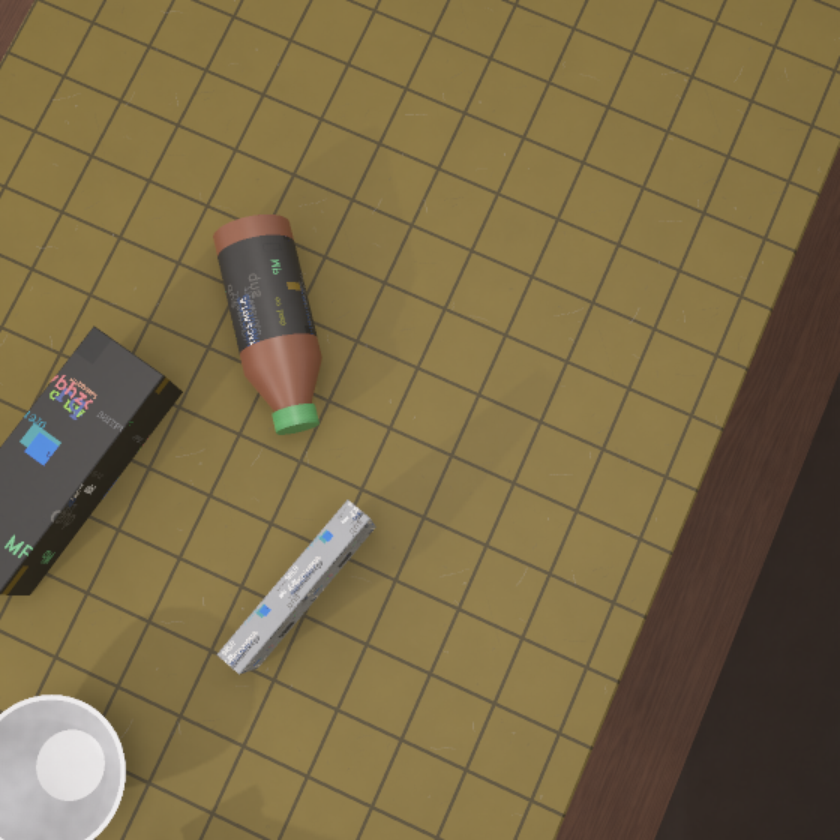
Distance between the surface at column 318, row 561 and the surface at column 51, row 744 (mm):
227
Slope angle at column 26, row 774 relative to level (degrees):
56
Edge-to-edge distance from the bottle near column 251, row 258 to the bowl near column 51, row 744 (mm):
209
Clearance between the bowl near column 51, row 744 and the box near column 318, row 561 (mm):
82
